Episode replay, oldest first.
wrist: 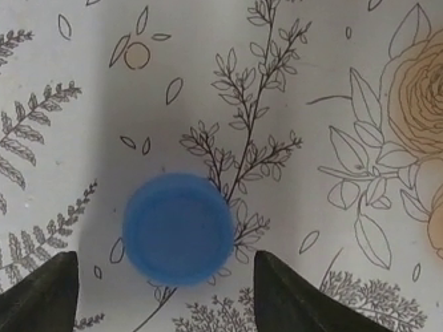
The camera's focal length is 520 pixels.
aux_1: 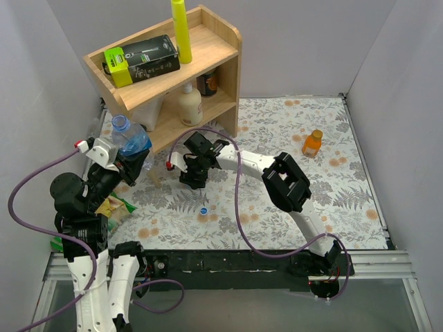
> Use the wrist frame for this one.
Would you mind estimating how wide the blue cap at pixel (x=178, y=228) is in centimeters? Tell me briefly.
3.2 centimeters, roughly.
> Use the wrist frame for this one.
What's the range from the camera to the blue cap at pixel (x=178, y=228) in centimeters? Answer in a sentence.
The camera is 14.9 centimeters from the blue cap at pixel (x=178, y=228).
